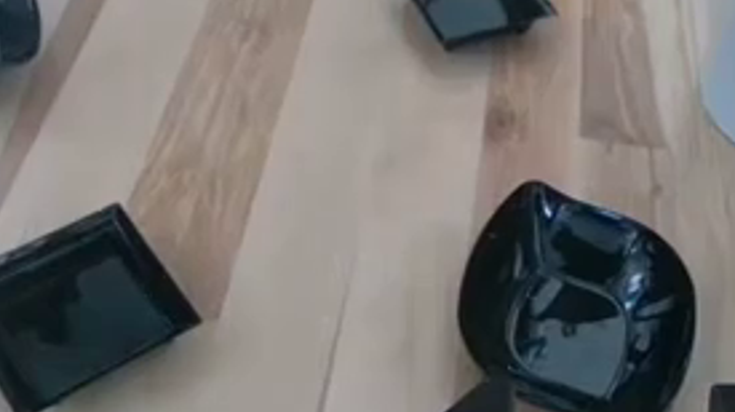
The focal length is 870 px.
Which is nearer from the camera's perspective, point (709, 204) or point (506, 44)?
point (709, 204)

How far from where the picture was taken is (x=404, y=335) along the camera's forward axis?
0.321 meters

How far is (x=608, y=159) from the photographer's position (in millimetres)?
375

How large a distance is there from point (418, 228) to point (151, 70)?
0.141m

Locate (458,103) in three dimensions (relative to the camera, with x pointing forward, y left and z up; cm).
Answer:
(39.5, -4.2, 4.6)

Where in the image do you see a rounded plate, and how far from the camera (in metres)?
(583, 309), 0.305 metres

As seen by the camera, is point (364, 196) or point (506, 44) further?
point (506, 44)

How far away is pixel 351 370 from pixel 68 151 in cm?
15.1

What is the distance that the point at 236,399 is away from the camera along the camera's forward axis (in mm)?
307

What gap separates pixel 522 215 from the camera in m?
0.324

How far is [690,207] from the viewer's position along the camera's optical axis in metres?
0.358

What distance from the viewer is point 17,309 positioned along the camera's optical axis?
1.052ft

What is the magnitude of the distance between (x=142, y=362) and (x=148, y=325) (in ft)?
0.043

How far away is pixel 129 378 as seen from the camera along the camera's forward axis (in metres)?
0.313

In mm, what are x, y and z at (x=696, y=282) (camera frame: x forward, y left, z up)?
(334, -133, -30)

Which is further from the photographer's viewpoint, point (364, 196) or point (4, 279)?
point (364, 196)

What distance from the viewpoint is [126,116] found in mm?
388

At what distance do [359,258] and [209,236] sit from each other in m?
0.057
